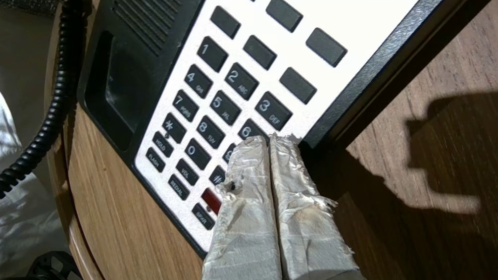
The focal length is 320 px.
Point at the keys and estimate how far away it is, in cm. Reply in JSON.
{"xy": [218, 105], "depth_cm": 15.2}
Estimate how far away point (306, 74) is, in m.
0.126
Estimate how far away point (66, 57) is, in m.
0.255
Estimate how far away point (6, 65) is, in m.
0.404
